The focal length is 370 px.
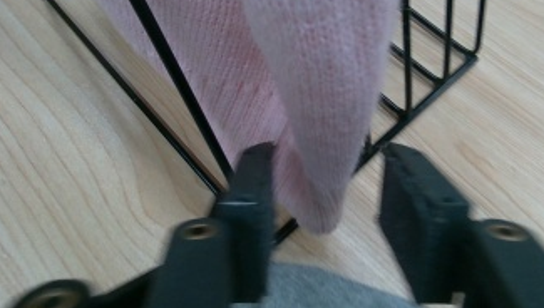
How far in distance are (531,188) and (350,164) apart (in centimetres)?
13.1

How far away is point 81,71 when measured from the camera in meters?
0.19

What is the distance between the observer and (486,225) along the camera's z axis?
6.7 centimetres

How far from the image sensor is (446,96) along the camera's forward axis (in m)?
0.19

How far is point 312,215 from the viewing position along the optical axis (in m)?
0.12

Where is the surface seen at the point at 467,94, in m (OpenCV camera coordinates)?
(0.107, -0.032, 0.190)

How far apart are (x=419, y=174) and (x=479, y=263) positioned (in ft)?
0.08

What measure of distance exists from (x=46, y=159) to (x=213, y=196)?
0.251 ft

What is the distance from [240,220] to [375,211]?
101 mm

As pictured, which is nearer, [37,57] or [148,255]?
[148,255]

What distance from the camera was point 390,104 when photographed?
0.18 metres

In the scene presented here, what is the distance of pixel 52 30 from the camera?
201 mm

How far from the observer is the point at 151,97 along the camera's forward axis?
0.18 metres

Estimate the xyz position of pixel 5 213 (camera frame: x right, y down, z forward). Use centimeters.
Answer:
(-10.9, 2.4, 15.7)

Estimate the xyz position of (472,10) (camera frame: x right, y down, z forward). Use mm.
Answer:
(127, -90, 219)

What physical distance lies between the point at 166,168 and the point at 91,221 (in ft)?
0.12

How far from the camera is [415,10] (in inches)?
8.44

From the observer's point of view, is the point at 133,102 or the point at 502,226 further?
the point at 133,102

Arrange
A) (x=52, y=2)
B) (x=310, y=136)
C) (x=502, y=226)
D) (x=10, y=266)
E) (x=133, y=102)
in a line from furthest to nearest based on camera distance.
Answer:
1. (x=52, y=2)
2. (x=133, y=102)
3. (x=10, y=266)
4. (x=310, y=136)
5. (x=502, y=226)

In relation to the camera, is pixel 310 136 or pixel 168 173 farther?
pixel 168 173

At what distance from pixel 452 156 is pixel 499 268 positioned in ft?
0.43

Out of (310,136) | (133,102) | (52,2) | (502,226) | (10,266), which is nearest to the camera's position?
(502,226)

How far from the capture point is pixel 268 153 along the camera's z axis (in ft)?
0.33
